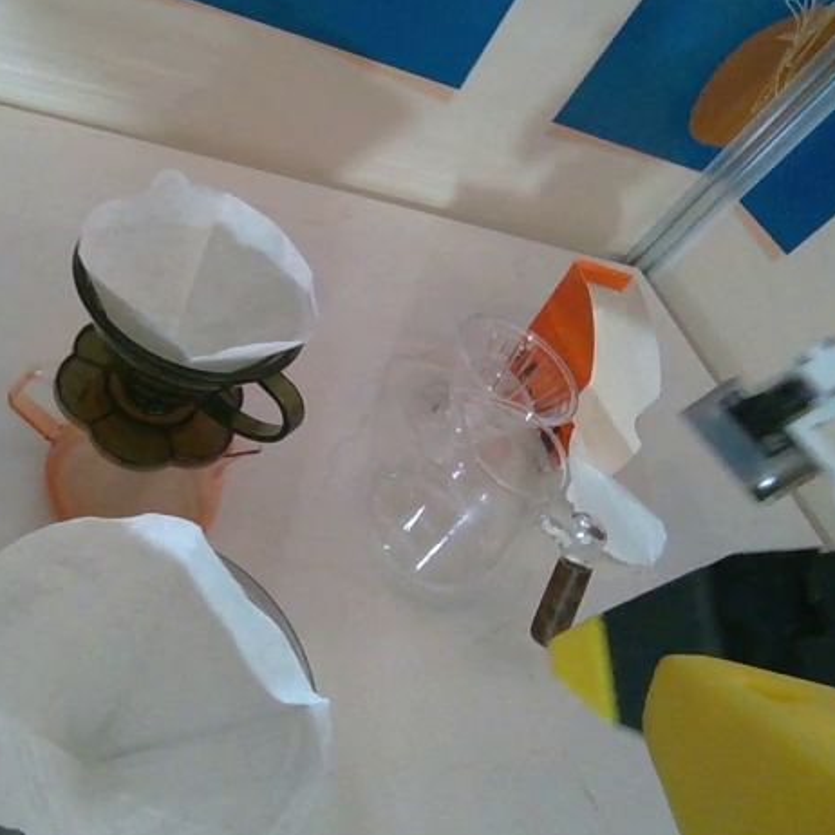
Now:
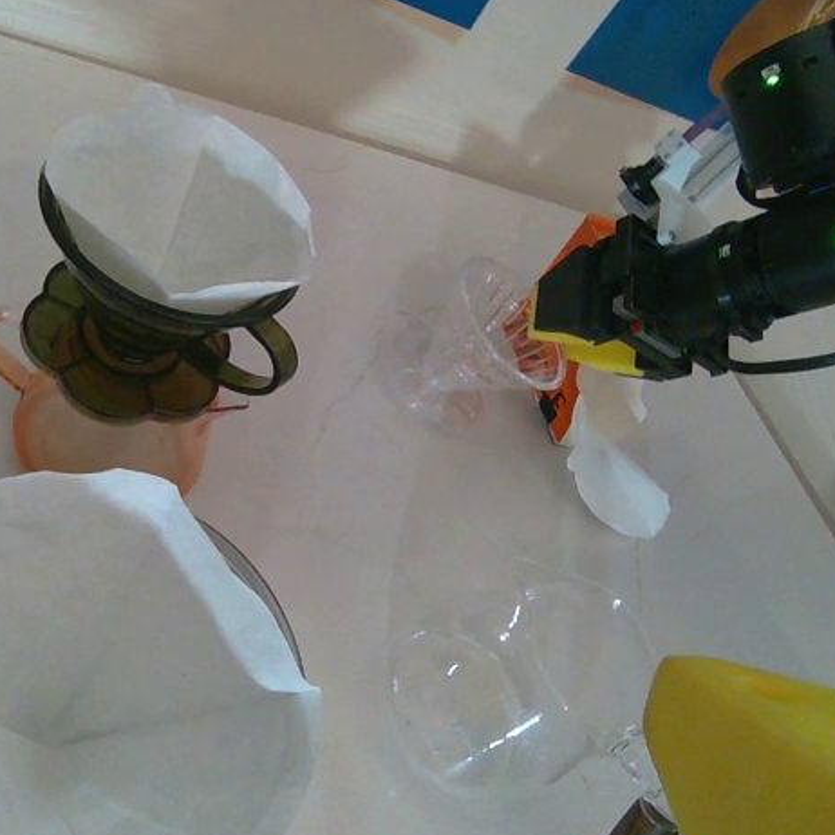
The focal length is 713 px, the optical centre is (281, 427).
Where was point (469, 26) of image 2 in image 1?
[458, 86]
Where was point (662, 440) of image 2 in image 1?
[659, 470]
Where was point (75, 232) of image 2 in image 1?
[103, 302]
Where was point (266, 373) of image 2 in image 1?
[276, 421]
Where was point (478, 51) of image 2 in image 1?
[468, 108]
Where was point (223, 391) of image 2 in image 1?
[237, 438]
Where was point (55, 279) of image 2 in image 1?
[83, 340]
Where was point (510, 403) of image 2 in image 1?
[509, 440]
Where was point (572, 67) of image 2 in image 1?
[558, 119]
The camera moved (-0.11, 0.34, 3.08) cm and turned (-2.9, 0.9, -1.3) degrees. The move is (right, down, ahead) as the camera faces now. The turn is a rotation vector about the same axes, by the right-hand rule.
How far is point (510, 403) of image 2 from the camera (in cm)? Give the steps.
Match in image 1: (509, 440)
Lens distortion: small
Corrected for the turn = (509, 440) rotated by (2.9, -0.9, 1.3) degrees = (497, 409)
Shift in x = 497 - 510 = -13 px
Pixels from centre = 497 - 281 = 216 px
Depth = (focal length * move right - pixels from centre * move ahead) / shift = (713 * (-0.11) - 216 * 3.08) / (-13) = (-78.43 - 665.28) / (-13) = -743.71 / (-13) = 57.2 cm
